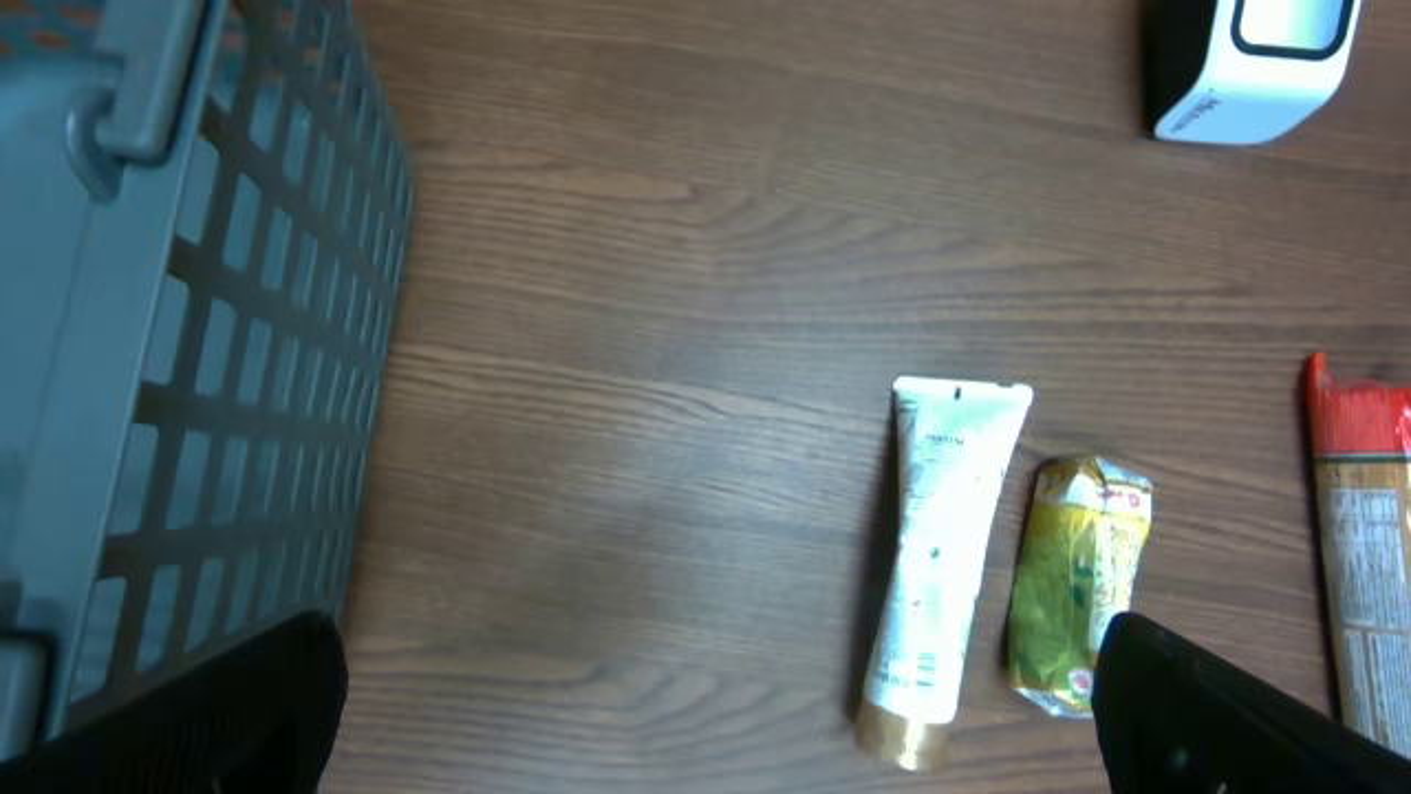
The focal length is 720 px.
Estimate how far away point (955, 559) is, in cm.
38.5
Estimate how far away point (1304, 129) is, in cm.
48.6
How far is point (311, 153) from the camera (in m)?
0.240
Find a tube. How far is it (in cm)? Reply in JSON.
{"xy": [957, 415], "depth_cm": 40.0}
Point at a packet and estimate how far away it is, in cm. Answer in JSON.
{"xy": [1090, 514], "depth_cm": 39.1}
